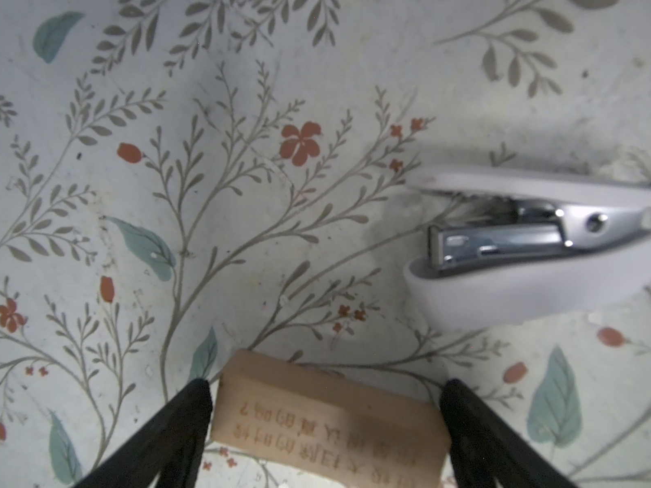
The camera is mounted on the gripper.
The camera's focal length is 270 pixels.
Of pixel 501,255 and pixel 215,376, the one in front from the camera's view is pixel 501,255.
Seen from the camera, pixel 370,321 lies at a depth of 3.8 inches.
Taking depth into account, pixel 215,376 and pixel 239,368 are 0.8 inches apart.
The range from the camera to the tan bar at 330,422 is 3.4 inches.
